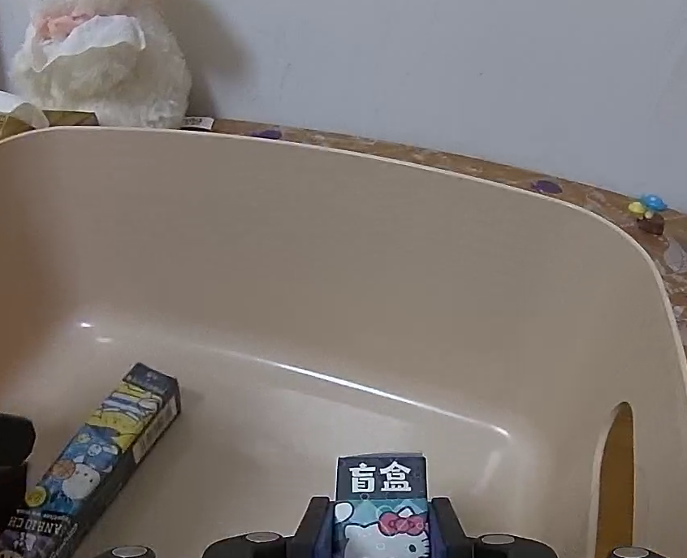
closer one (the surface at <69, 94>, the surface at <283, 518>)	the surface at <283, 518>
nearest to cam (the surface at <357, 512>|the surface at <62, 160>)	the surface at <357, 512>
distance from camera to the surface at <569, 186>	49.2 cm
